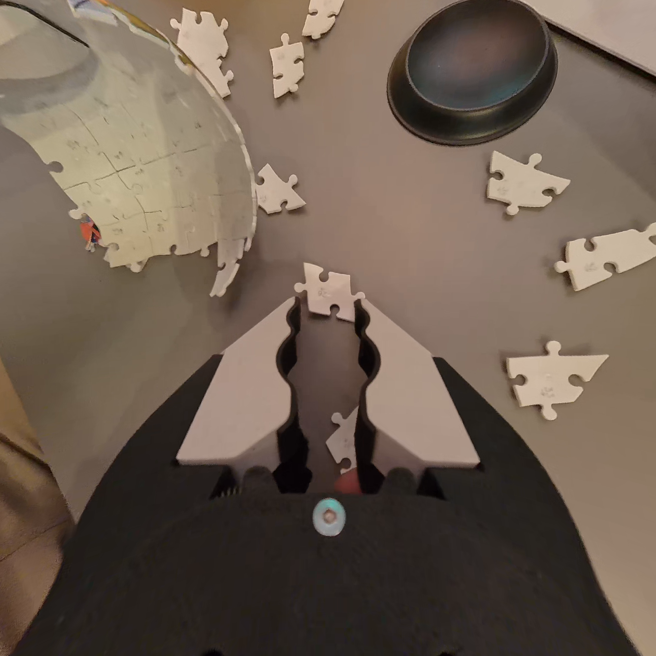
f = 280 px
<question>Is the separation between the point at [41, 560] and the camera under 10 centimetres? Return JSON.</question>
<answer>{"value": false}</answer>
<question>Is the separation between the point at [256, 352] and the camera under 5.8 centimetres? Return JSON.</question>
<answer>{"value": false}</answer>
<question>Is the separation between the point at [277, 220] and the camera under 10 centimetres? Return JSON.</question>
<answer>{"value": false}</answer>
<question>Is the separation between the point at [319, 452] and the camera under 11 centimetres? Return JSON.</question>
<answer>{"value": false}</answer>
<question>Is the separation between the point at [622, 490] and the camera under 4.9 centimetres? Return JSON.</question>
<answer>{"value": false}</answer>
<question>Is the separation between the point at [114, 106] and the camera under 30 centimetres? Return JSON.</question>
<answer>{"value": true}</answer>
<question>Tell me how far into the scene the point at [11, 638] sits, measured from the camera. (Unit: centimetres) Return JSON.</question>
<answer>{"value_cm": 17.8}</answer>
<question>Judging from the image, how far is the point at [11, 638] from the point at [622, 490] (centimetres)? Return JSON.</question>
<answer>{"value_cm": 36.2}</answer>
